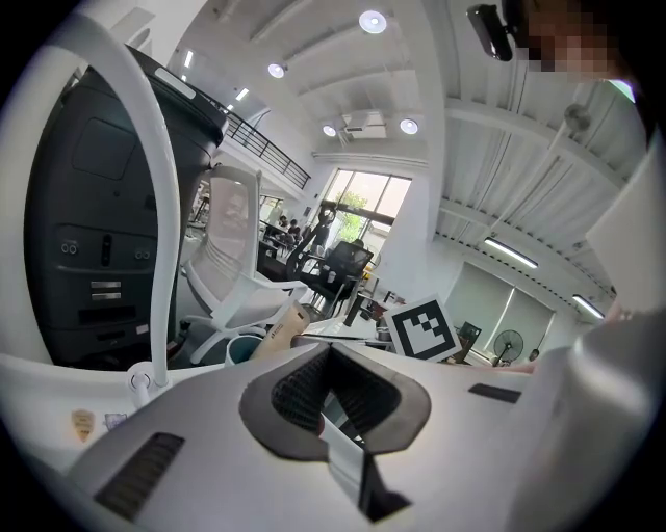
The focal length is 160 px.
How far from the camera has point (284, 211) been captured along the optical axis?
585.7 cm

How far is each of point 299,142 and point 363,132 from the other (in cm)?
237.3

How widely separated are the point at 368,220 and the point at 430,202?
8.563 feet

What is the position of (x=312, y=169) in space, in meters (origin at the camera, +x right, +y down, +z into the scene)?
(-0.710, -3.931, 5.825)

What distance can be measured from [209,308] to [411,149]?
5.52 meters

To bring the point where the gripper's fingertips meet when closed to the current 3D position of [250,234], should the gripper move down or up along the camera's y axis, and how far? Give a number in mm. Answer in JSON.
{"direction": "up", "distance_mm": 150}

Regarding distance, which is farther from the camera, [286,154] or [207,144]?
[286,154]

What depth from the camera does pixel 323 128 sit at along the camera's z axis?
14.253ft

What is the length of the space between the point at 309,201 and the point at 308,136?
8.246 feet

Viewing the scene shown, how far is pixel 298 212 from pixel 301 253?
507.5 centimetres

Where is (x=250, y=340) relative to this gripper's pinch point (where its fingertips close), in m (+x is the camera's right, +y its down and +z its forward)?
(-0.140, 0.071, 0.121)

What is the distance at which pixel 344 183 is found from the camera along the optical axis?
5.33 metres

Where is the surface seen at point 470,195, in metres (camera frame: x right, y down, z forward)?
(2.196, -1.097, 1.852)

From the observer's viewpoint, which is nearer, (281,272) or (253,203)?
(253,203)

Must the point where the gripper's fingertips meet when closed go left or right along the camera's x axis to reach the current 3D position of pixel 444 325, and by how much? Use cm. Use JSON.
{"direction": "right", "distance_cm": 10.3}

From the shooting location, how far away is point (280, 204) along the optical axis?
587.1 centimetres

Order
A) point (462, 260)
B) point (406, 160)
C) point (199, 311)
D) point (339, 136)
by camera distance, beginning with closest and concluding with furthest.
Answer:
point (199, 311)
point (462, 260)
point (406, 160)
point (339, 136)

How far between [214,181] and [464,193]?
3047 mm

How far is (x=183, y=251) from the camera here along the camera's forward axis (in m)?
1.56

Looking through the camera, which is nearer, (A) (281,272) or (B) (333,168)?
(A) (281,272)

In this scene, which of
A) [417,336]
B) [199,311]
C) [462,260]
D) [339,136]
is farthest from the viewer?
[339,136]

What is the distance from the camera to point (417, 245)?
3.89 metres

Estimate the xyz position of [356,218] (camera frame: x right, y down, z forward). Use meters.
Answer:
(0.872, -1.572, 5.068)

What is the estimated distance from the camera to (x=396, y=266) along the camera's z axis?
4085 mm

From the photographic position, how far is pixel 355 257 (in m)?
1.76

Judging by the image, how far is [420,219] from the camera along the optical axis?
390.4 centimetres

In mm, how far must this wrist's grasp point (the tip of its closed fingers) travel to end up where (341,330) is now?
639
